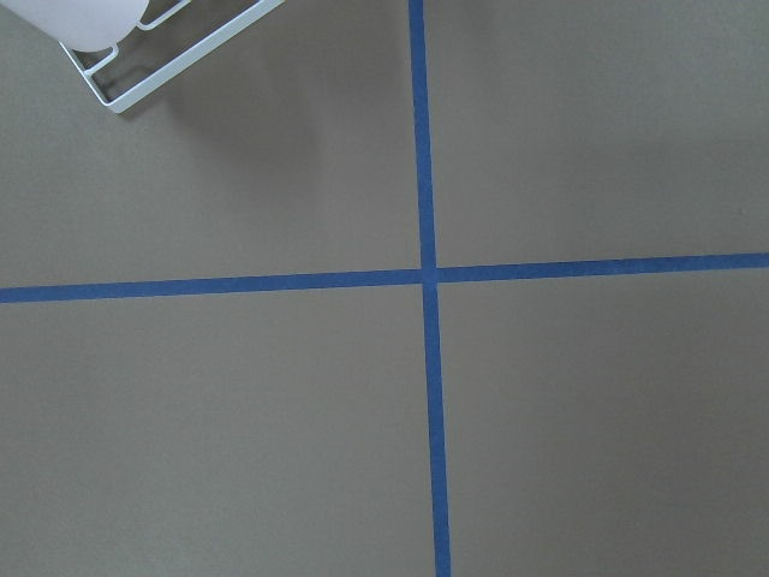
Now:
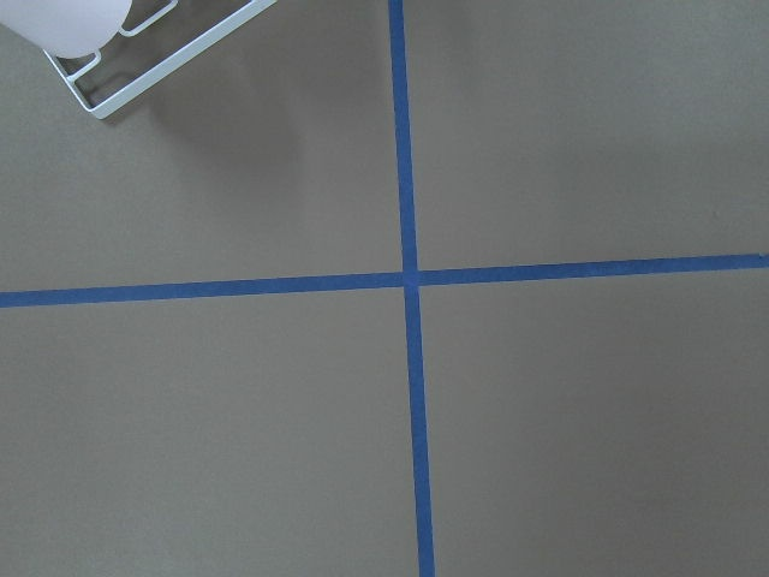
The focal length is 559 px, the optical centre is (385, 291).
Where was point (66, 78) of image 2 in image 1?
[83, 72]
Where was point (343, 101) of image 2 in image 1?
[361, 95]
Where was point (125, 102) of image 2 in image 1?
[142, 96]
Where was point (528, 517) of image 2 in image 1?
[546, 518]
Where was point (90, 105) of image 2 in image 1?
[107, 99]
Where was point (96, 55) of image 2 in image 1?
[114, 49]
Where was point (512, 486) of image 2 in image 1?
[530, 486]
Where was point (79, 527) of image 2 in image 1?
[96, 522]
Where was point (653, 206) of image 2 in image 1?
[676, 203]
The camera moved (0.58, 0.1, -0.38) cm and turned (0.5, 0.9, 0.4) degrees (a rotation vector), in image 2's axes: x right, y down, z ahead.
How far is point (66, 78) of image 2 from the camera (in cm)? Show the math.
In image 1: (83, 72)
Lens distortion: small
Without the rotation = (83, 72) rotated by (-0.5, -0.9, -0.4) degrees = (71, 78)
Parallax in x = 71 - 66 = 5 px, too small to triangulate
Depth by eye ≈ 37.1 cm
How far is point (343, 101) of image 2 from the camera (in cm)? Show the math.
In image 1: (361, 95)
Lens distortion: small
Without the rotation = (361, 95) rotated by (-0.5, -0.9, -0.4) degrees = (351, 101)
Parallax in x = 351 - 343 = 8 px, too small to triangulate
Depth by eye ≈ 37.7 cm
